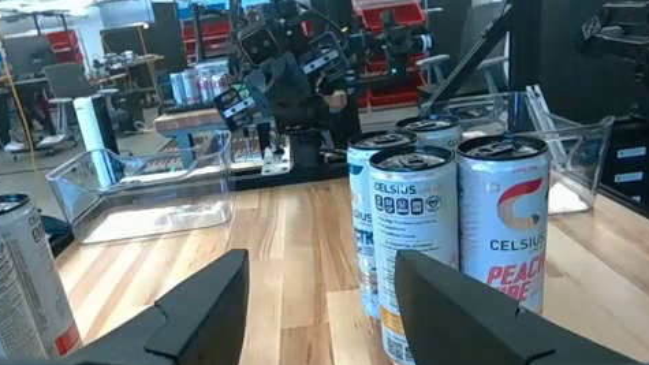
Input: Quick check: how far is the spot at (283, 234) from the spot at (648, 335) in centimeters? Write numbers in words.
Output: Thirty-eight centimetres.
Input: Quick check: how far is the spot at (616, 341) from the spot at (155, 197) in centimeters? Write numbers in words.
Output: Sixty-six centimetres.
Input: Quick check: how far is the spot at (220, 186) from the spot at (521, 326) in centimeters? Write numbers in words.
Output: Seventy-one centimetres.
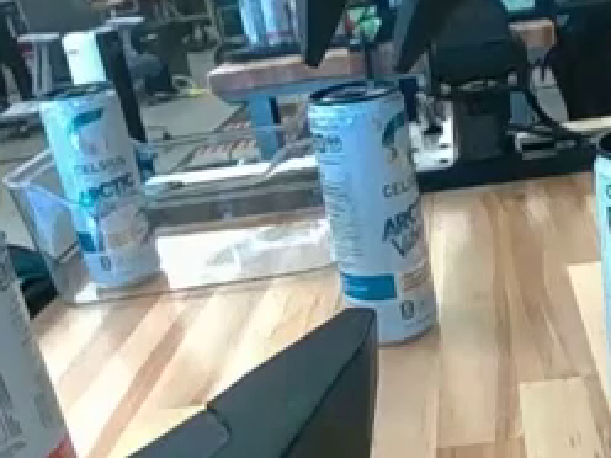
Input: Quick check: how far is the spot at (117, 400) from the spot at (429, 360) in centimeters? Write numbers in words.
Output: Nineteen centimetres.
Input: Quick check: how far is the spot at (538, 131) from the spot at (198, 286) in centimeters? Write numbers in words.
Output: Thirty-six centimetres.
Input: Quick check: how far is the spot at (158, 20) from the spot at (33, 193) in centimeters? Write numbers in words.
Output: Three hundred eighty-four centimetres.
